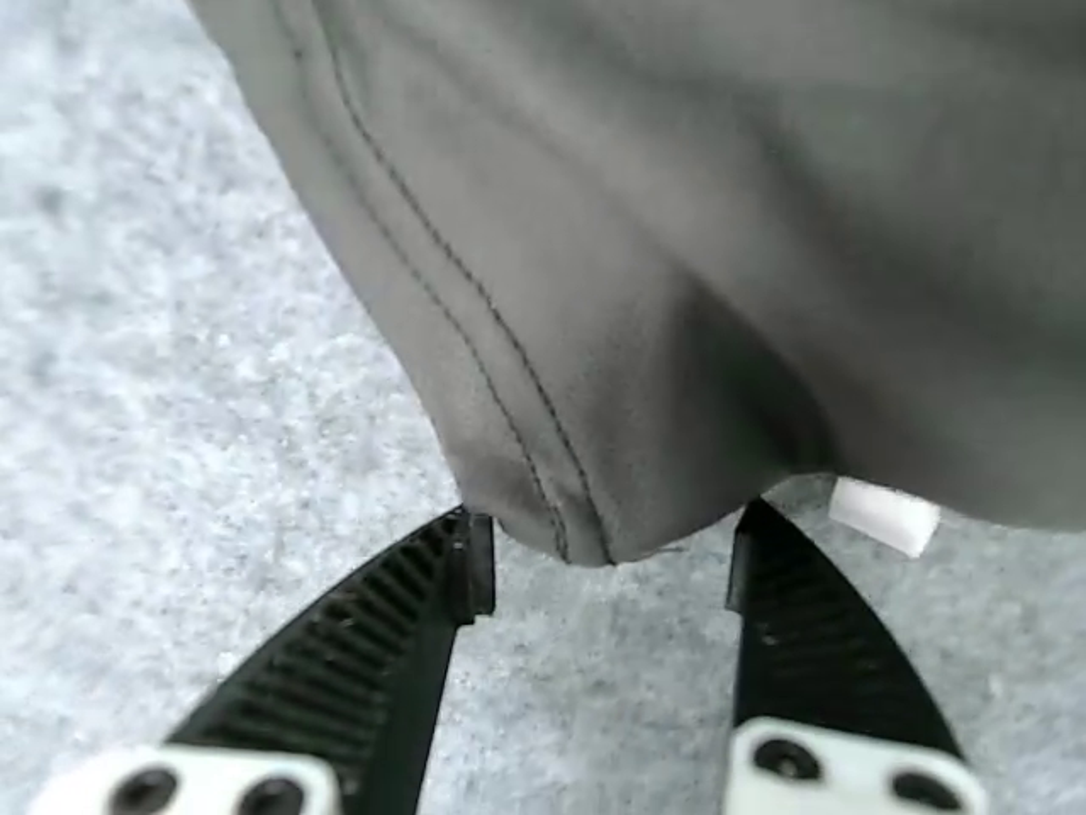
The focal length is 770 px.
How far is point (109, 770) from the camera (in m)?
0.071
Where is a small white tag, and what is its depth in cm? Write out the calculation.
Location: (883, 515)
Edge pixels: (832, 494), (932, 535)
Size in the image = √((932 − 832)² + (535 − 494)²) = 108 px
Real size ≈ 1.8 cm
Distance = focal length × real size / size in the image = 770 × 1.8 / 108 = 12.8 cm
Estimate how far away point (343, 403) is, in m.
0.121
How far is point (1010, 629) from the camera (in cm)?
14.3
